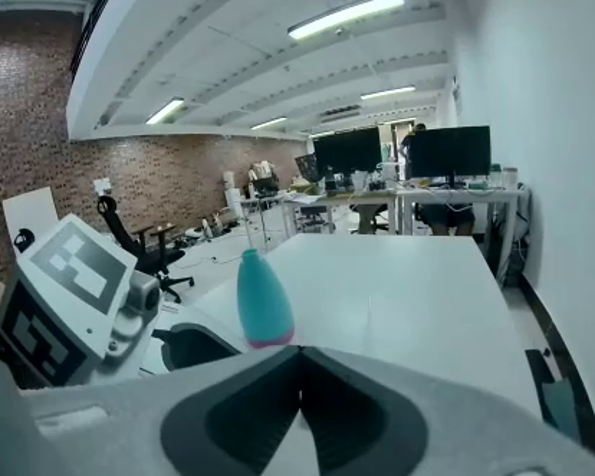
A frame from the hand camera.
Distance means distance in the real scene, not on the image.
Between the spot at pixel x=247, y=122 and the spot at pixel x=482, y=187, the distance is 5.57 meters.
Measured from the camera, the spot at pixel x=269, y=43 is 2.43 meters away.
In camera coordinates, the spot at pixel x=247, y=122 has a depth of 5.33 meters.
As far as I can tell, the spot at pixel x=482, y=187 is 1.22 meters from the camera.
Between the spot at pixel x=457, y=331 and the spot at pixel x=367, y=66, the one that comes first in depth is the spot at pixel x=457, y=331.
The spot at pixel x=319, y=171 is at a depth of 1.98 meters.
